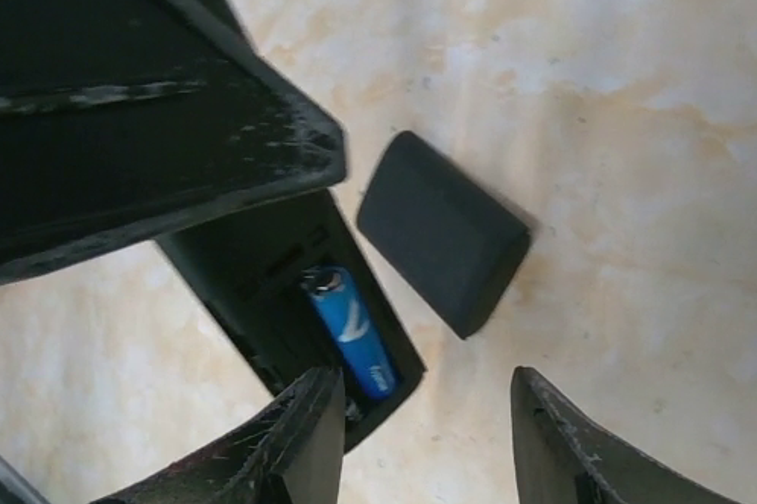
> Distance, please: fingertips to the blue battery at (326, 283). [meters]
About 0.03 m
